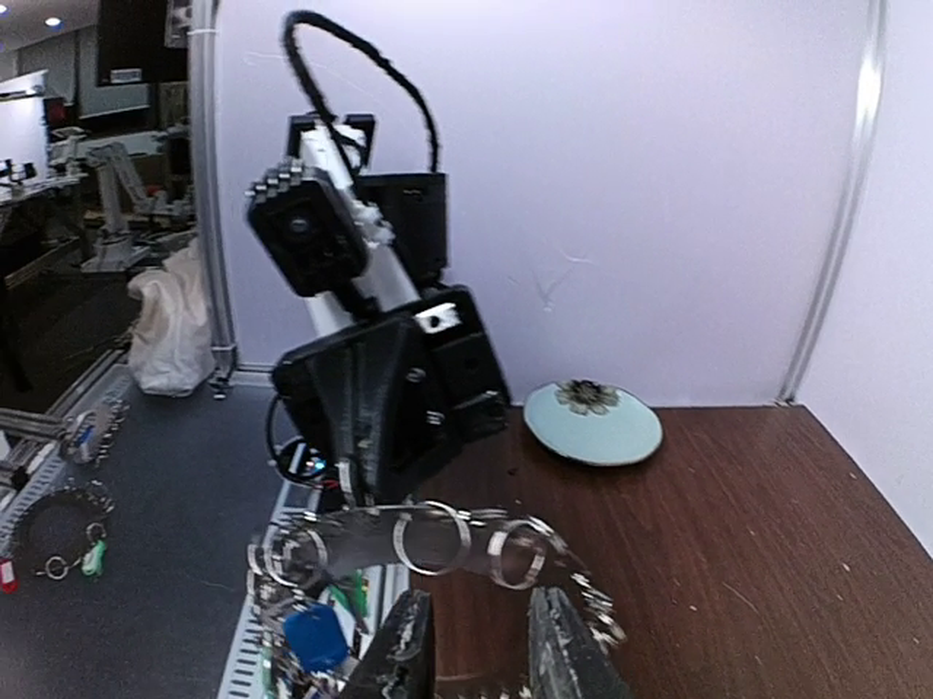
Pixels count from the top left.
Input: Sideways, where's the blue tag seen at (311,637) compared to the fingertips? (Unit: millimetres)
Output: left 60
Input: Looking at this wrist-camera photo, should the end effector go up or down to be pointed right at the blue tag seen at (311,637)?
Output: down
Input: Along the line the hand is pointing, how far ahead of the fingertips does the blue tag seen at (311,637) lie? (Unit: millimetres) Digits only.
Output: 33
